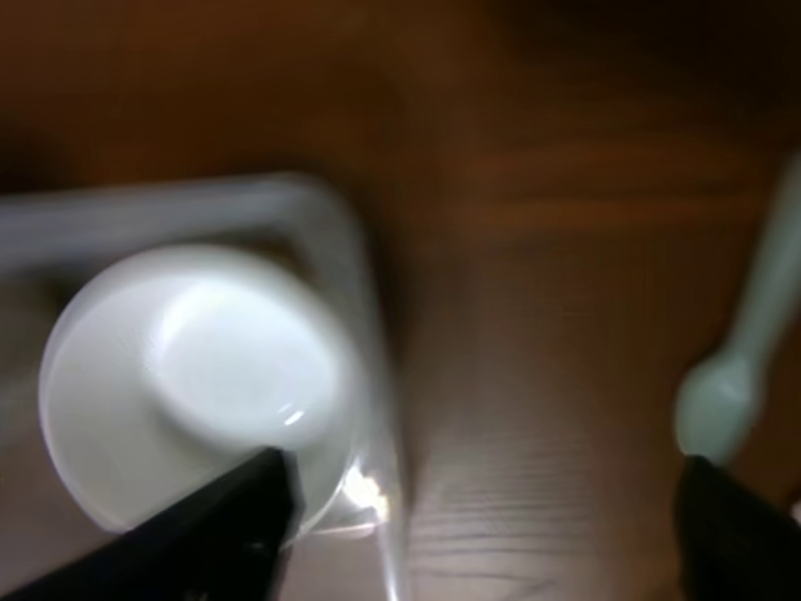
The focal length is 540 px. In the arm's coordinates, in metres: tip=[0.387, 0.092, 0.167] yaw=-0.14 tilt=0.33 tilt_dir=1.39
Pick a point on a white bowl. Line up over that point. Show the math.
White bowl: at (201, 369)
Spot straight below the gripper: (476, 334)
Error right in the picture ≈ -0.109 m
Error up in the picture ≈ -0.005 m
Picture right, in the arm's axes = (cos(yaw), sin(yaw)) = (cos(-0.14), sin(-0.14)) = (0.990, -0.140)
Picture up, in the arm's axes = (-sin(yaw), cos(yaw)) = (0.140, 0.990)
Move = error right * picture right + error up * picture up = -0.109 * (0.990, -0.140) + (-0.005) * (0.140, 0.990) = (-0.109, 0.010) m
Goal = tip + move = (0.387, 0.092) + (-0.109, 0.010) = (0.278, 0.102) m
Length of the move = sqrt((-0.109)^2 + 0.010^2) = 0.109 m
Lined up before moving (within 0.02 m)? 0.109 >= 0.02, so no
